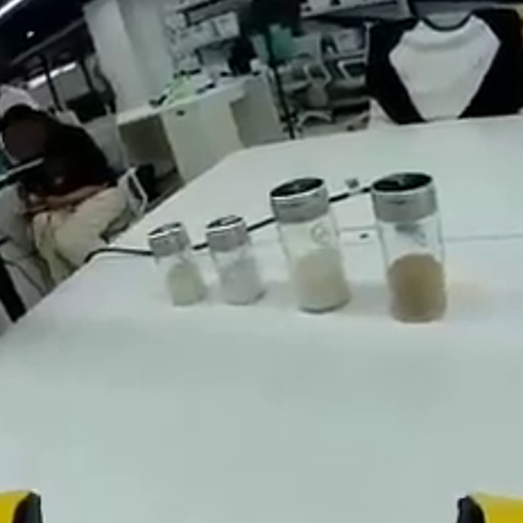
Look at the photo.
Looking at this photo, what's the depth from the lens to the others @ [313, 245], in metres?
Approx. 0.434 m
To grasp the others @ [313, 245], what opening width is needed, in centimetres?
Approx. 5.3 cm
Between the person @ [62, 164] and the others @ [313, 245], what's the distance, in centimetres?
Approx. 205.4 cm
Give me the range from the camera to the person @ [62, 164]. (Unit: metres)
Approx. 2.158 m
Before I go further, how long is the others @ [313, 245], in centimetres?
Approx. 13.1 cm
